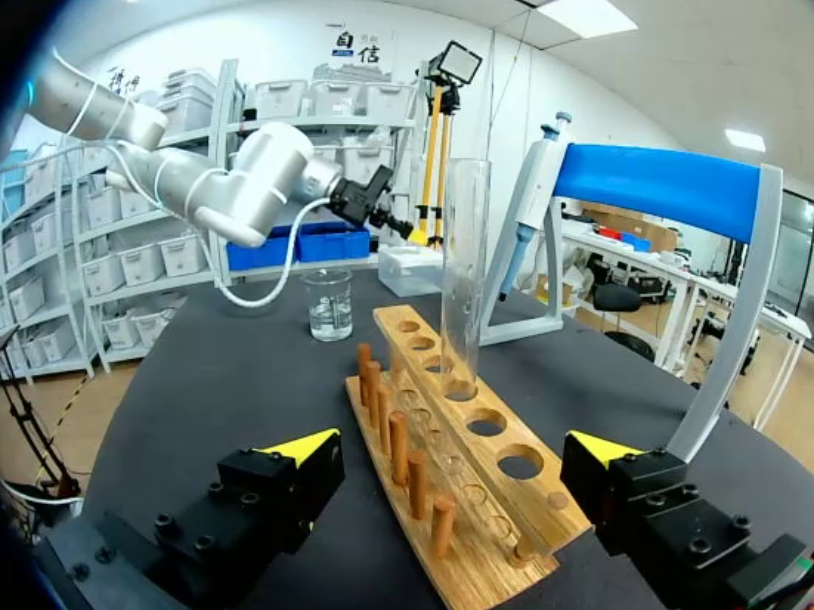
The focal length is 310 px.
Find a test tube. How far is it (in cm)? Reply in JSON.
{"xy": [470, 176], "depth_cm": 13.0}
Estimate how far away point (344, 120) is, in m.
1.376
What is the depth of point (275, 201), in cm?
35.5
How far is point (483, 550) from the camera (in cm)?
14.9
